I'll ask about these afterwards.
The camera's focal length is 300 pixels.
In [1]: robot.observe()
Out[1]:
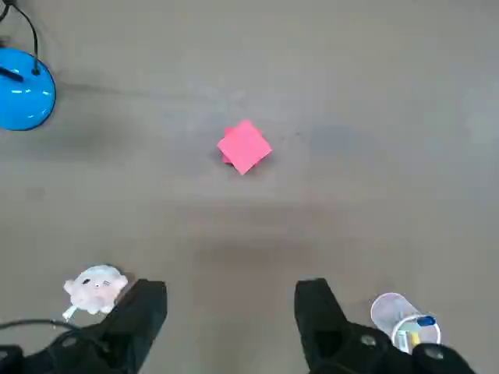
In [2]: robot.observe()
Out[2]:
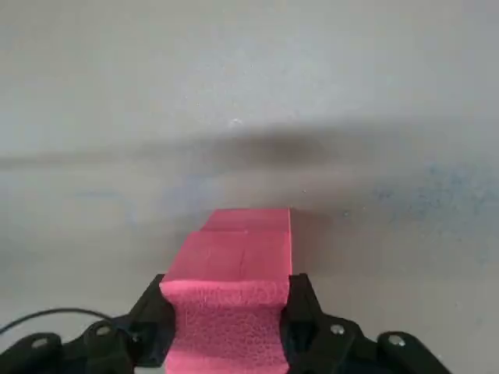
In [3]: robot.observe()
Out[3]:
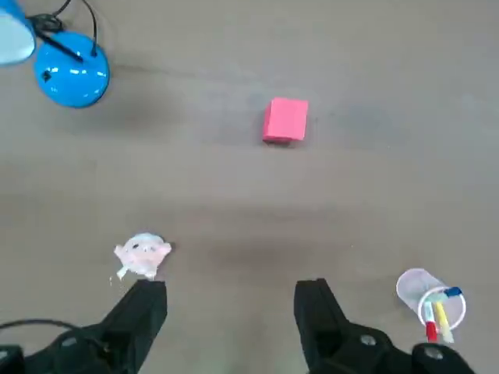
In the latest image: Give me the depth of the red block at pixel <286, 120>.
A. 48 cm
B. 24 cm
A.
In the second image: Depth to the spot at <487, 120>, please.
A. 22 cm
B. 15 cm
A.
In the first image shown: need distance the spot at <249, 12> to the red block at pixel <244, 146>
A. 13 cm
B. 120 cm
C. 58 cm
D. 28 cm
D.
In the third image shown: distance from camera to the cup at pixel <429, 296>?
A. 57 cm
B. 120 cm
A.
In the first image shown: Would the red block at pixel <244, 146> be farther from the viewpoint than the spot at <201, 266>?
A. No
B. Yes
A.
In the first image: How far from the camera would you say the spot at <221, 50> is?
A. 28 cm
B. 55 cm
B.
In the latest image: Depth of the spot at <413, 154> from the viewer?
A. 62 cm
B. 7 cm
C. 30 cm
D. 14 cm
A.
